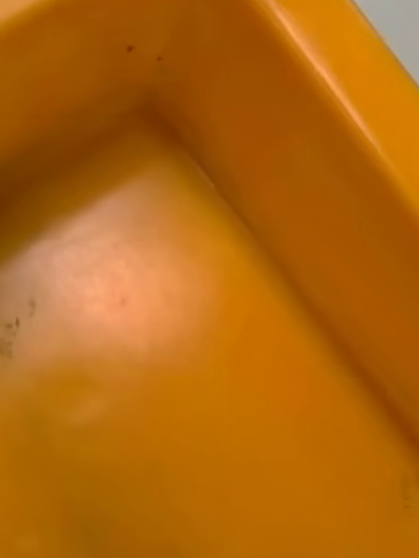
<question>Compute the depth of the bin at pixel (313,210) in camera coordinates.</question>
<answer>16.0 cm</answer>
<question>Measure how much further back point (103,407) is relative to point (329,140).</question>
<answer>3.9 cm</answer>
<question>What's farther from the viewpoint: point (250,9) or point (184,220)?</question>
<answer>point (184,220)</answer>
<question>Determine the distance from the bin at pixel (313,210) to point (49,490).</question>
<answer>8.1 cm</answer>
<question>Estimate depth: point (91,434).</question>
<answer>17.7 cm</answer>
